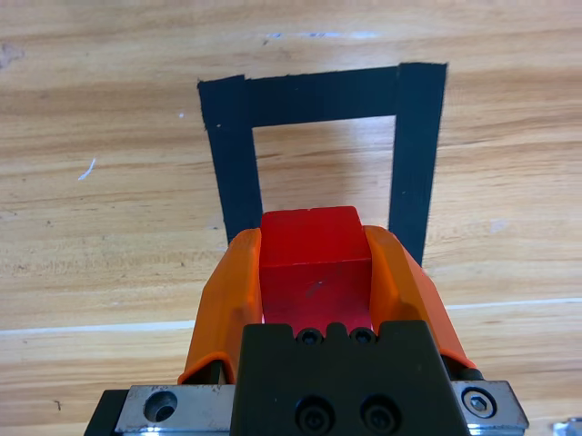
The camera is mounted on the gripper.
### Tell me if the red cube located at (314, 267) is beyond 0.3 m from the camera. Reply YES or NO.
NO

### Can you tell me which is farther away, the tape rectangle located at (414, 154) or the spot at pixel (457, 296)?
The spot at pixel (457, 296)

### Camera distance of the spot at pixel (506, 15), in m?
0.136 m

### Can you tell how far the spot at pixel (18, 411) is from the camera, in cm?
24.8 cm

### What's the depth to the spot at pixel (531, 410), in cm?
25.0 cm

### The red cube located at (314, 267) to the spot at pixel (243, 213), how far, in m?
0.068 m

